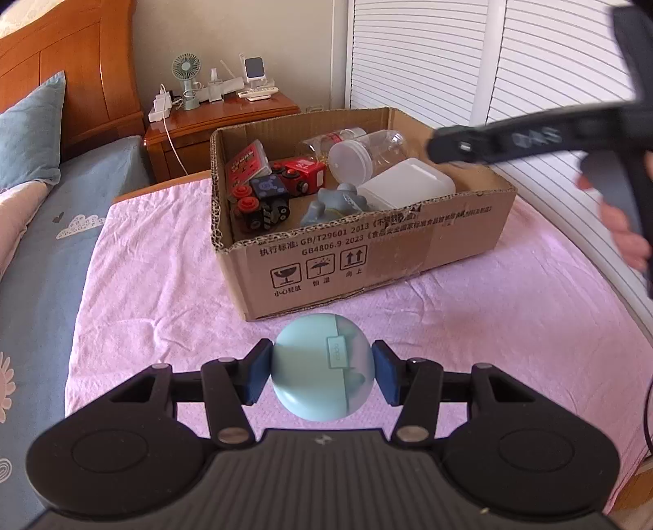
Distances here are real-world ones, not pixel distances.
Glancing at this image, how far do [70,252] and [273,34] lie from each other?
1.07m

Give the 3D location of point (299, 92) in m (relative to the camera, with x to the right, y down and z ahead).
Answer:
(-0.102, -0.780, 1.145)

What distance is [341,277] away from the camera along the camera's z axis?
22.2 cm

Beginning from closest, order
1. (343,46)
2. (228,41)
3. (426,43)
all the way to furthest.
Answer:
(426,43) < (228,41) < (343,46)

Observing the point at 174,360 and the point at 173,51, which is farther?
the point at 173,51

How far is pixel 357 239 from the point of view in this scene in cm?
20.0

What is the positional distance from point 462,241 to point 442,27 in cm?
72.6

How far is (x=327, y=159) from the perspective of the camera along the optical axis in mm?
321

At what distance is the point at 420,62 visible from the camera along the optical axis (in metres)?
0.71

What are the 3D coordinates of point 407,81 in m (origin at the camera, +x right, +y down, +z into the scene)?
(0.267, -0.608, 0.799)

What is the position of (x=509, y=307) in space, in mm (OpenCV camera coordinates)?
(166, 30, 234)

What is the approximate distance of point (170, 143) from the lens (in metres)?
0.73

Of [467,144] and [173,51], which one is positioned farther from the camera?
[173,51]

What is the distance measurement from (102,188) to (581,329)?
883 mm

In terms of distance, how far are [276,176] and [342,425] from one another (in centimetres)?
22.6

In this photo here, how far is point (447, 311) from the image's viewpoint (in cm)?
23.3

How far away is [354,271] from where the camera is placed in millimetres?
222

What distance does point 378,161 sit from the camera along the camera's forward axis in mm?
303

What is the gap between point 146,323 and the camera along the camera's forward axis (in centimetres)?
22.2

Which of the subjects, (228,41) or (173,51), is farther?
(228,41)

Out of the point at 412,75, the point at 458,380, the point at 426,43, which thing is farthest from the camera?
the point at 412,75

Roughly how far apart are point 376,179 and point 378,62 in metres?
0.94

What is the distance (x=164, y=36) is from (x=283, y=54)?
1.606ft
